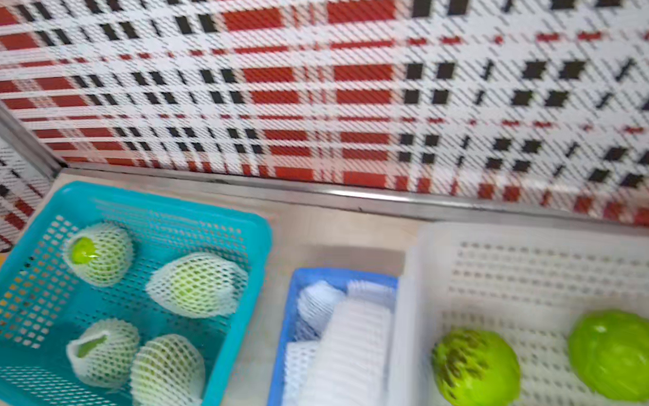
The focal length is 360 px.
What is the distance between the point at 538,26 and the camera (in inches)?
14.33

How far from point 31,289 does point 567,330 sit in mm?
655

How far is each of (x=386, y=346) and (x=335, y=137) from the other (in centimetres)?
28.4

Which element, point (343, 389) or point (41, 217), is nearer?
point (343, 389)

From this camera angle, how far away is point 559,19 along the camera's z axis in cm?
35.7

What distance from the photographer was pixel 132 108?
53.7cm

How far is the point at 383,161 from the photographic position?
54.2cm

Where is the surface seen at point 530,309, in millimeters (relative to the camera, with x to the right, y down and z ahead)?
(218, 109, 415)

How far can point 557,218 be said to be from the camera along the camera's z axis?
20.87 inches

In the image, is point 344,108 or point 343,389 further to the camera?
point 344,108

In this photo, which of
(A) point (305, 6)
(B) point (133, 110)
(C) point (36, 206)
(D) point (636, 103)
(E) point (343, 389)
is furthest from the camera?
(C) point (36, 206)

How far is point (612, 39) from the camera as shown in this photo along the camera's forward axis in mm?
363

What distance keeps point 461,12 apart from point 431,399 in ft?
1.15

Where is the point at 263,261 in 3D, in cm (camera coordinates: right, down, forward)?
(-6.6, 5.9, 37.2)

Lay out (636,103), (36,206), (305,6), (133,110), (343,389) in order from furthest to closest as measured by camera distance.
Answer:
(36,206) > (133,110) > (636,103) > (305,6) > (343,389)

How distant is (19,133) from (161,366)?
22.23 inches

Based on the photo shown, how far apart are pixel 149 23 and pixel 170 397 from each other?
0.39 meters

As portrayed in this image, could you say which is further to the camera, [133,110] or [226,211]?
[133,110]

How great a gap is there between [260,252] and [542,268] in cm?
28.1

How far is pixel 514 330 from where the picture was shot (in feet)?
1.34

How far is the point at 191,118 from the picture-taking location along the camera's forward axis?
535 mm

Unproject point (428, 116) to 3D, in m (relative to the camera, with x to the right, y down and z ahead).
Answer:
(0.120, -0.095, 0.464)

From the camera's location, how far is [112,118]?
0.56m
